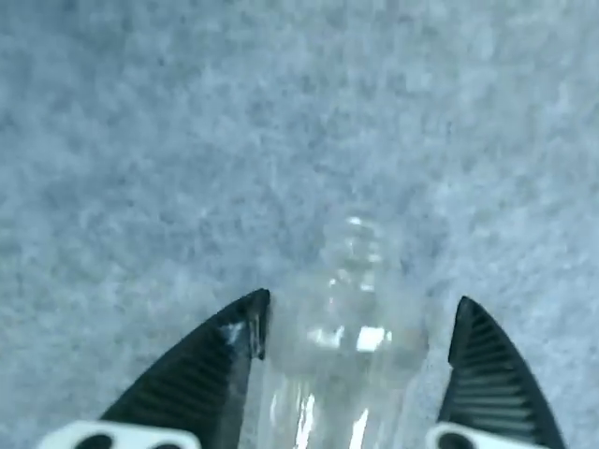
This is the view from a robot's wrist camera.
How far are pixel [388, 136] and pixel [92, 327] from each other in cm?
10.8 centimeters.
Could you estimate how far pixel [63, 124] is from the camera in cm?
11.1 centimeters.
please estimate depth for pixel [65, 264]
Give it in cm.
12.6 centimeters.
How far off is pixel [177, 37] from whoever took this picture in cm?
10.3 centimeters.
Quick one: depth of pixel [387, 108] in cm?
10.8 centimeters.
